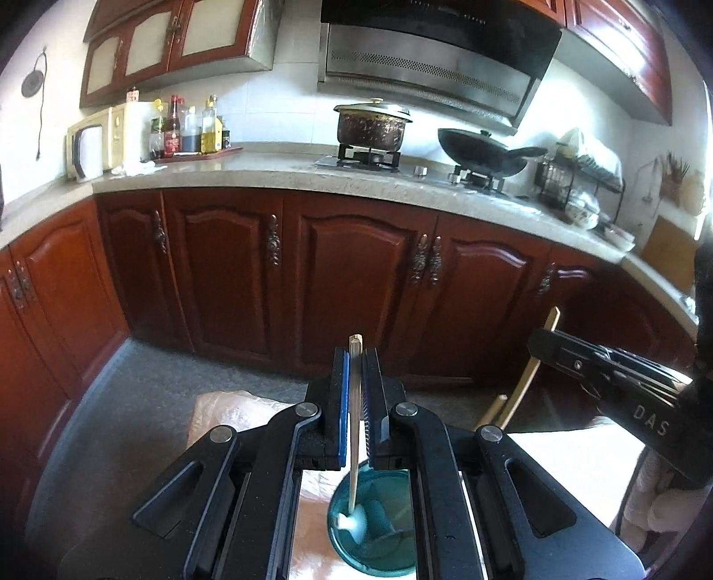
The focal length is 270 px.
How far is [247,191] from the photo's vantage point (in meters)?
0.647

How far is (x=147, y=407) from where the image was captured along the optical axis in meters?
0.787

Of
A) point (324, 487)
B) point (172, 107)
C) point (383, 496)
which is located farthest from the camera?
point (172, 107)

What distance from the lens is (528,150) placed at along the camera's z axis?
1.795 ft

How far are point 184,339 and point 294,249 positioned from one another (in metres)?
0.638

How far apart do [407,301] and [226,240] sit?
1.847ft

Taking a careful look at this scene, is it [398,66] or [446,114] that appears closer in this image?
[398,66]

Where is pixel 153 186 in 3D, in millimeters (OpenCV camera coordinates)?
(-594, -316, 617)

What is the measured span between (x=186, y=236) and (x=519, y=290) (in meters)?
1.053

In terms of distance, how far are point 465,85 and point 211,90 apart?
113.6 cm

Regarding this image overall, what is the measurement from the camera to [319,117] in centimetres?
100.4

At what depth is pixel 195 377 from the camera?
0.968 meters

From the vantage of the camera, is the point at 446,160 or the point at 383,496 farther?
the point at 446,160

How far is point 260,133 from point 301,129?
0.194 metres

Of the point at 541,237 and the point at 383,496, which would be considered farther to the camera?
the point at 541,237

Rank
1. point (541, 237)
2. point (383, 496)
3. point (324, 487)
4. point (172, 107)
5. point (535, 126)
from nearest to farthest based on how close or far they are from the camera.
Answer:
point (383, 496), point (324, 487), point (541, 237), point (172, 107), point (535, 126)

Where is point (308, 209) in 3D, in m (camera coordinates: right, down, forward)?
(-0.111, -0.210, 0.672)

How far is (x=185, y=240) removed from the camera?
0.726 m

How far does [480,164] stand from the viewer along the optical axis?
746 mm

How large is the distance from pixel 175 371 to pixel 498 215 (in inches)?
51.40

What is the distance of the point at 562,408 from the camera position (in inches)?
36.57

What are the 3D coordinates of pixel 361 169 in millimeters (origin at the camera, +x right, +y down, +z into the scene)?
(26, -343, 716)

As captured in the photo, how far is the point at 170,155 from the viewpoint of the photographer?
809 millimetres
